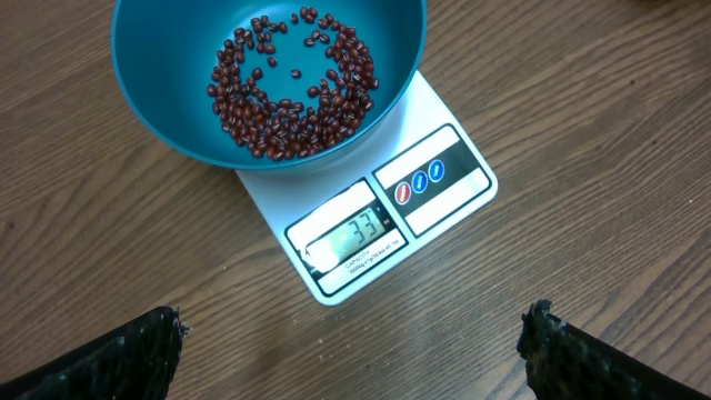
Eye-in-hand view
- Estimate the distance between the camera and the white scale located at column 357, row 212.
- The image puts the white scale at a depth of 25.0 centimetres.
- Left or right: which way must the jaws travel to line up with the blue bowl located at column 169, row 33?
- From the hand's current position, the blue bowl is to the left.
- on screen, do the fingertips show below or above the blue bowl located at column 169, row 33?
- In the 2D image, the fingertips are below the blue bowl located at column 169, row 33.
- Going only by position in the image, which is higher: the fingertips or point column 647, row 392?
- In the image, the fingertips appear higher than point column 647, row 392.
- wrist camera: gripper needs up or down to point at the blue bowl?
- From the wrist cam's viewpoint, getting the tool on the blue bowl means going up.
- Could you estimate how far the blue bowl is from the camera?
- Relative to the camera, the blue bowl sits at a depth of 22.2 centimetres.
